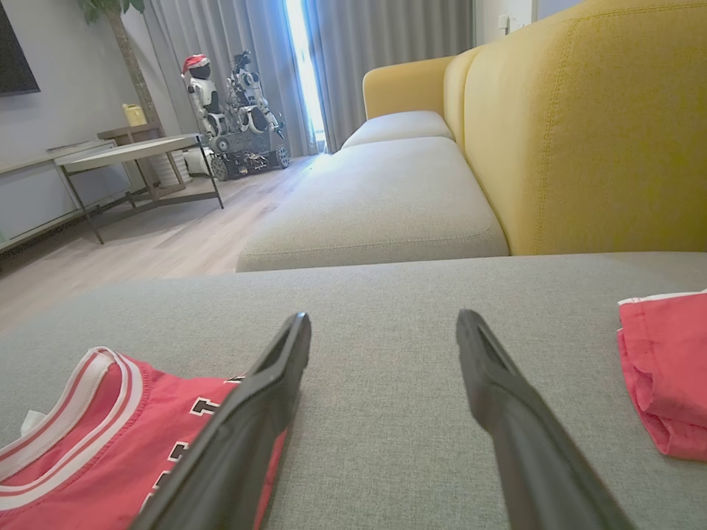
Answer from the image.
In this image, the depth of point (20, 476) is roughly 25.4 cm.
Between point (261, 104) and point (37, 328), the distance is 332.9 cm.
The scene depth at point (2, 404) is 37.7 cm.
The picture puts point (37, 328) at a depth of 53.5 cm.
